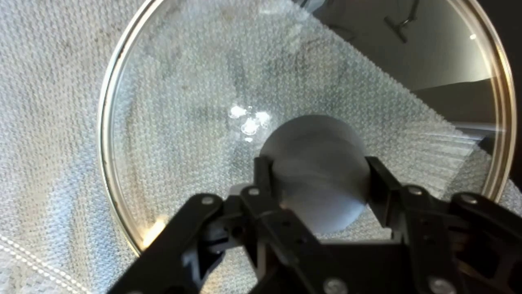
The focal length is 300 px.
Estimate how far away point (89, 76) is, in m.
0.21
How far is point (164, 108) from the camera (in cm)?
21.2
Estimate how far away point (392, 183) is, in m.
0.14
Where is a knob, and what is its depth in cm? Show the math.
Location: (322, 143)
Edges: (298, 117), (345, 227)
Span in pixels = sqrt((345 - 298)**2 + (227 - 117)**2) = 120 px
Actual span ~ 6.4 cm
Depth = focal length * actual span / span in pixels = 300 * 6.4 / 120 = 16.0 cm
